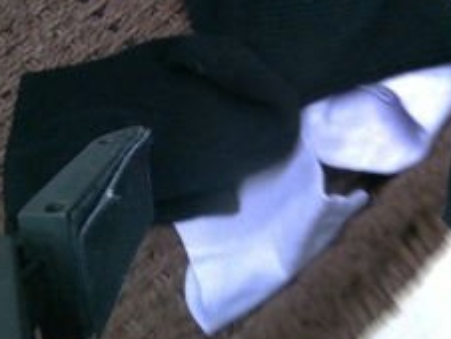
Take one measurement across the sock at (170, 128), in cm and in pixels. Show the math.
Actual size ≈ 14.5 cm
Edges: (8, 142), (298, 118)
Size in the image = √((298 − 8)² + (142 − 118)²) = 291 px
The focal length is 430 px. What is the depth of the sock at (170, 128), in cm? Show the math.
Depth = focal length × actual size ÷ size in the image = 430 × 14.5 ÷ 291 = 21.4 cm
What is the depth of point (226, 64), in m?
0.211
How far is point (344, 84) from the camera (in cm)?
20.0
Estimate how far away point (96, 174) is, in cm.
7.7
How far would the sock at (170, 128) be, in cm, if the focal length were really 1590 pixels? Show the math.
Depth = focal length × actual size ÷ size in the image = 1590 × 14.5 ÷ 291 = 79.2 cm
